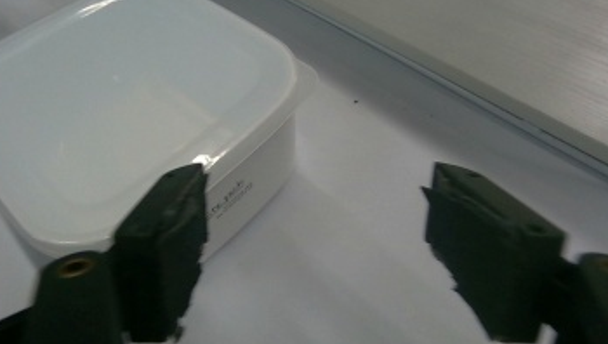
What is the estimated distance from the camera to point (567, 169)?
0.615 ft

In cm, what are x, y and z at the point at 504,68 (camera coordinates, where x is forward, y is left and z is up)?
(20.8, -10.8, 5.6)

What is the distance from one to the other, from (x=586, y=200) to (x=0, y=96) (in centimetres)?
25.1

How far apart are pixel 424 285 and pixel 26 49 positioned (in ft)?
0.62

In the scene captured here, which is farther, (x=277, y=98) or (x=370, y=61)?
(x=370, y=61)

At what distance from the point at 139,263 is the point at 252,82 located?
87 mm

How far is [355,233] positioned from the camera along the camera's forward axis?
0.17m

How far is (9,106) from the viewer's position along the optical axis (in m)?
0.13

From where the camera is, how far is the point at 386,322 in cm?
15.1

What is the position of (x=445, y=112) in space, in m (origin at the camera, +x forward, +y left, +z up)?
(0.210, -0.077, 0.033)

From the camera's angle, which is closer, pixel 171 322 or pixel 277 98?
pixel 171 322

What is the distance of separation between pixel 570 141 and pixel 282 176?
140 millimetres

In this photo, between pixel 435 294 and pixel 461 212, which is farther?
pixel 435 294

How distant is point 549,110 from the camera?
191mm

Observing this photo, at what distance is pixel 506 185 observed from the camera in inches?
7.23

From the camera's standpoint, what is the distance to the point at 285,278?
16.1 cm

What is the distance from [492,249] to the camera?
0.08 m
